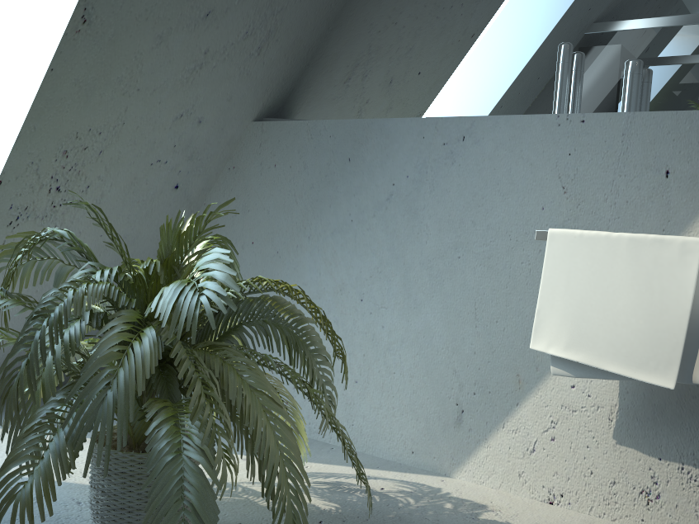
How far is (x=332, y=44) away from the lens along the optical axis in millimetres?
2891

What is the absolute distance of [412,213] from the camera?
101 inches

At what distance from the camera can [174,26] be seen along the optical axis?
7.83 ft

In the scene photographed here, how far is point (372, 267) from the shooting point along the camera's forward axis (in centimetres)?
266

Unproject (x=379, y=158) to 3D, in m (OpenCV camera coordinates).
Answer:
(0.11, -0.37, 2.64)

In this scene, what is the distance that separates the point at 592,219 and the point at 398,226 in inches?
26.7

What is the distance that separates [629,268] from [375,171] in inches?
39.6

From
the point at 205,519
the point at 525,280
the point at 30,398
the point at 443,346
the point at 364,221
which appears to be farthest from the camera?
the point at 364,221

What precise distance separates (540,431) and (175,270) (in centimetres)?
128

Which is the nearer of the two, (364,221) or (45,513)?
(45,513)

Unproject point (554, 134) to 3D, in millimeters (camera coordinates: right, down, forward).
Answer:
(638, -394, 2286)

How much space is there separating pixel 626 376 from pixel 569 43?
3.41ft

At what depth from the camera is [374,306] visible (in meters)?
2.66

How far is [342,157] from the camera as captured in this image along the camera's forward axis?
273 centimetres

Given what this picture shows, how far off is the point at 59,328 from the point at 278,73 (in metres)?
1.68

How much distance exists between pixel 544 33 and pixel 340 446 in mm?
1632

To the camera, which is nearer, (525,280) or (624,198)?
(624,198)

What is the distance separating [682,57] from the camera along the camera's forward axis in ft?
7.19

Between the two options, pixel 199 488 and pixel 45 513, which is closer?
pixel 199 488

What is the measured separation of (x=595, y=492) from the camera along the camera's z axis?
223 cm

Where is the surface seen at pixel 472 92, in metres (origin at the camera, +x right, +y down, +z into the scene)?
(0.43, -0.59, 2.57)

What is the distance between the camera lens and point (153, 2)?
2269 mm

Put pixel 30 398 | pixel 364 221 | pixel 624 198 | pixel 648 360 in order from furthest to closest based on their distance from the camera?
pixel 364 221 > pixel 624 198 > pixel 648 360 > pixel 30 398
